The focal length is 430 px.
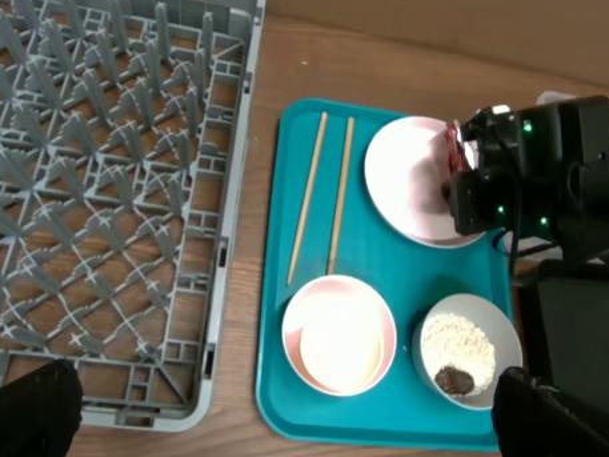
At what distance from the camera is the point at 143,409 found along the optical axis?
1.332 ft

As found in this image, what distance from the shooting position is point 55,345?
40.9 centimetres

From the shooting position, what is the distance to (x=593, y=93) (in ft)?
2.378

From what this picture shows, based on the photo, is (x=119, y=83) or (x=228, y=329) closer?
(x=228, y=329)

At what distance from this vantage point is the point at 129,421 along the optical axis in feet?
1.120

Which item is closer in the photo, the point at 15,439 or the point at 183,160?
the point at 15,439

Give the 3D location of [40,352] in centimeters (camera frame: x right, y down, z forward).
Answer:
(-25.2, 11.8, 40.1)

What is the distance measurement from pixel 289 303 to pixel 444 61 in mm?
469

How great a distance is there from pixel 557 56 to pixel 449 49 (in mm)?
168

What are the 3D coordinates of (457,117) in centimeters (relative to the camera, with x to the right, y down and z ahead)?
(22.3, -16.2, 64.1)

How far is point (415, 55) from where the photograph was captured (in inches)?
26.20

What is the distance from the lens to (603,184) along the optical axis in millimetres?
357

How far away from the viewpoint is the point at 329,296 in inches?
18.31

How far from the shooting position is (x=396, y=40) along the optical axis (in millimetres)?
667

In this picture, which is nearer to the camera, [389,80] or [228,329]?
[228,329]

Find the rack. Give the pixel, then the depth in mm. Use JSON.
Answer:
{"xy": [36, 191], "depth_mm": 450}

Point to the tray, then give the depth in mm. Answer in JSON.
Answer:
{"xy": [276, 389], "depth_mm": 449}

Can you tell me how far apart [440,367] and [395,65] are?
0.429m

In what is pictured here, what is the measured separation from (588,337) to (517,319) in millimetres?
97
